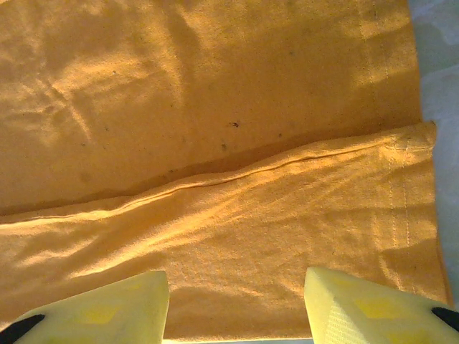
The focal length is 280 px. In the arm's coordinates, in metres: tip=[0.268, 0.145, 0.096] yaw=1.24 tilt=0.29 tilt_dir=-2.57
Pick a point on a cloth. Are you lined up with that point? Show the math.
Cloth: pixel (130, 99)
Going straight down, the gripper lands at: (266, 198)
Offset right in the image ≈ -0.082 m
Offset up in the image ≈ 0.061 m
Image right, in the arm's axes = (cos(yaw), sin(yaw)) = (cos(1.24), sin(1.24)) = (0.325, 0.946)
Image up, in the arm's axes = (-sin(yaw), cos(yaw)) = (-0.946, 0.325)
Move = offset right × image right + offset up × image up = -0.082 × (0.325, 0.946) + 0.061 × (-0.946, 0.325) = (-0.084, -0.058) m
New position = tip + move = (0.268, 0.145) + (-0.084, -0.058) = (0.184, 0.087) m
Distance to move = √((-0.084)² + (-0.058)²) = 0.102 m
Lined up (within 0.02 m)? 0.102 ≥ 0.02, so no
